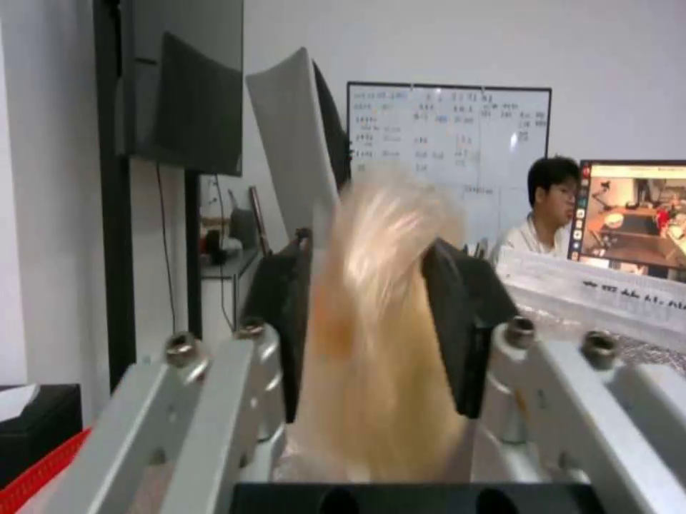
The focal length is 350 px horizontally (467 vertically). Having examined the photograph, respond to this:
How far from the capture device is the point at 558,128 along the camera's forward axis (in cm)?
268.4

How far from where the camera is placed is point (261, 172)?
2.689 metres

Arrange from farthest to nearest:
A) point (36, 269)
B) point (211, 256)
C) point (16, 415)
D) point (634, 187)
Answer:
point (211, 256)
point (634, 187)
point (36, 269)
point (16, 415)

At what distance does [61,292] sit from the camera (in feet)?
2.276

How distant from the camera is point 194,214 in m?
1.249

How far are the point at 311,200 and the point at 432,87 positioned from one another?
1.465 m

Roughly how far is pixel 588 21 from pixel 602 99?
0.452 m

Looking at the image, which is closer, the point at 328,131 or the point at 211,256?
the point at 328,131

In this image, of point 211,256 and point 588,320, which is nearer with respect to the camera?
point 588,320

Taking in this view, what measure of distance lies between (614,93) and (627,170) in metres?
2.121

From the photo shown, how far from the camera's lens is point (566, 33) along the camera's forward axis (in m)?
2.602

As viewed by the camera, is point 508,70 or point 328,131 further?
point 508,70

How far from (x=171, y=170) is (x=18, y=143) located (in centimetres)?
58.4

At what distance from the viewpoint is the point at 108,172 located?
697mm

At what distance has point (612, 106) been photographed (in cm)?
265.6

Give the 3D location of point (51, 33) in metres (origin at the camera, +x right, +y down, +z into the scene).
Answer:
(-0.551, -0.319, 0.652)

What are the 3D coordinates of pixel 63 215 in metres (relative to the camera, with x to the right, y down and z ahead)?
(-0.561, -0.063, 0.690)

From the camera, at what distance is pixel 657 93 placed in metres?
2.637

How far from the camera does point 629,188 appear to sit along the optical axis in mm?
1058

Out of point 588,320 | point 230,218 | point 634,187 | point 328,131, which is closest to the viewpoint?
point 588,320

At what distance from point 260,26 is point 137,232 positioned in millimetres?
2047

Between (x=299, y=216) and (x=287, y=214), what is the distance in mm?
94

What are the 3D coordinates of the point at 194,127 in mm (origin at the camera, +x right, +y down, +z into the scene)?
(-409, -268, 946)
